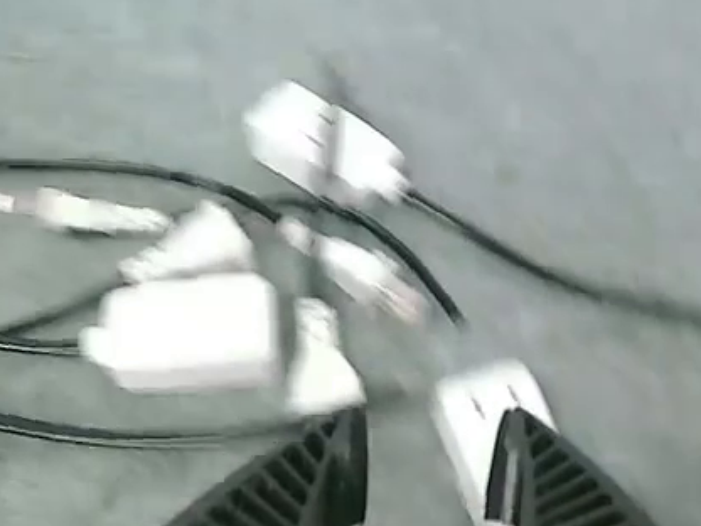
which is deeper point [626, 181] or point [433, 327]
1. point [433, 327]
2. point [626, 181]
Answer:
2. point [626, 181]
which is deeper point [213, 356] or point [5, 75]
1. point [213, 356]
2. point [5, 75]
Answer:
2. point [5, 75]
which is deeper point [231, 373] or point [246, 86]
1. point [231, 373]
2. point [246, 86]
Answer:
2. point [246, 86]
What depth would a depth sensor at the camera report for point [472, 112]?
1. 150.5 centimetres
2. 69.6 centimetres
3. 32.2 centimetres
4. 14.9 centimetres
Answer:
3. 32.2 centimetres
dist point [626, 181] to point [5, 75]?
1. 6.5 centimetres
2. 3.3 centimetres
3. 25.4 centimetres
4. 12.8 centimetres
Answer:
3. 25.4 centimetres
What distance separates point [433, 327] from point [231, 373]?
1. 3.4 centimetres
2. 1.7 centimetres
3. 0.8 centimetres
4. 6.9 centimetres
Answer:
4. 6.9 centimetres
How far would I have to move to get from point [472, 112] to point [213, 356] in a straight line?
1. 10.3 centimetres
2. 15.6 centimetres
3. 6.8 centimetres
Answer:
2. 15.6 centimetres
